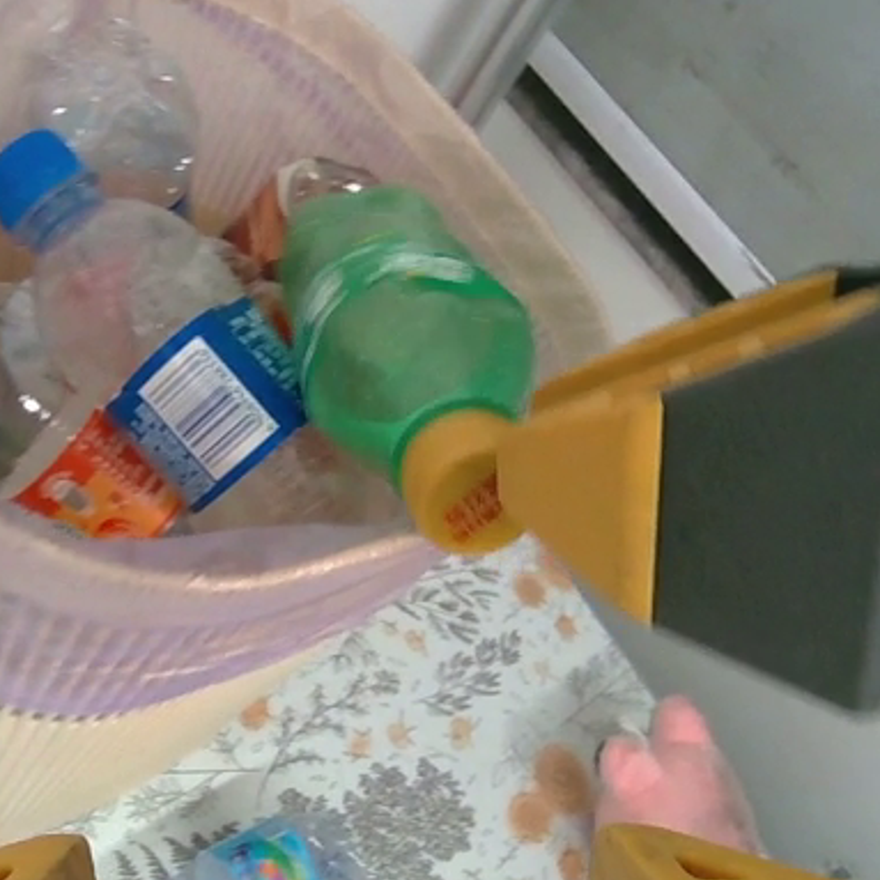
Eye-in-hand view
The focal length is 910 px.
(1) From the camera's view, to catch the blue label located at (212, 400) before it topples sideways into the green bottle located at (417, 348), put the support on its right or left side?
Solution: Right.
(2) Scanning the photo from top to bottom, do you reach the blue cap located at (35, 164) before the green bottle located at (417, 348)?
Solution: Yes.
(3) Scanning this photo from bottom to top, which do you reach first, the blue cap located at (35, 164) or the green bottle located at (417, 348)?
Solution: The green bottle.
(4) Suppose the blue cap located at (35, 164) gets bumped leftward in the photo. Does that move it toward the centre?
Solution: No.
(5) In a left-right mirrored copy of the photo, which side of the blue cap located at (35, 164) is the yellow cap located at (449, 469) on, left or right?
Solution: Left.
